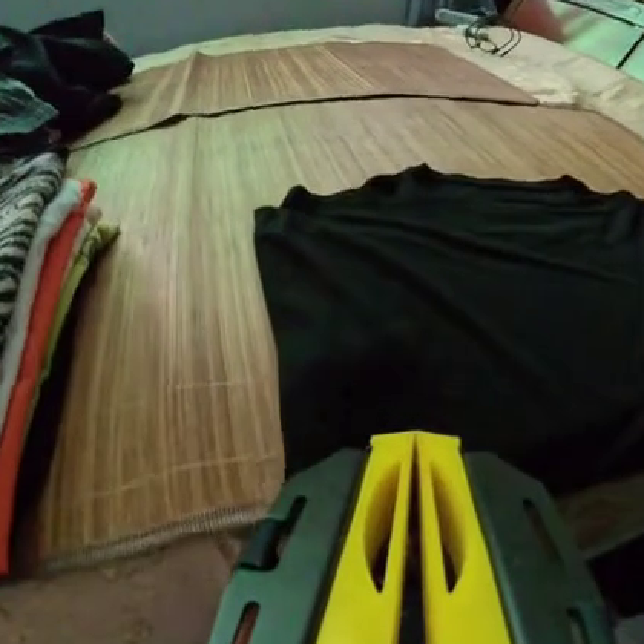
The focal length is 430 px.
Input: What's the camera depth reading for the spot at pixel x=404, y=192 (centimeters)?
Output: 50.5
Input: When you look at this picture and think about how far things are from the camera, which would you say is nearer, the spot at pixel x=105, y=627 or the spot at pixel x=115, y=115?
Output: spot at pixel x=105, y=627
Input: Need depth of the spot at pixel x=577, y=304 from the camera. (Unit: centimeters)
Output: 35.0
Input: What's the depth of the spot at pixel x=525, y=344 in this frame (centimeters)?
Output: 31.5
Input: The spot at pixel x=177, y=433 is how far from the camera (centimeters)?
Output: 28.5
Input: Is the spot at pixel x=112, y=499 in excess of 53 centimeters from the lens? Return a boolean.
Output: false
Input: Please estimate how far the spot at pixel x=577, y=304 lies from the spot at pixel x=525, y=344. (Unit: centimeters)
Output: 8.6
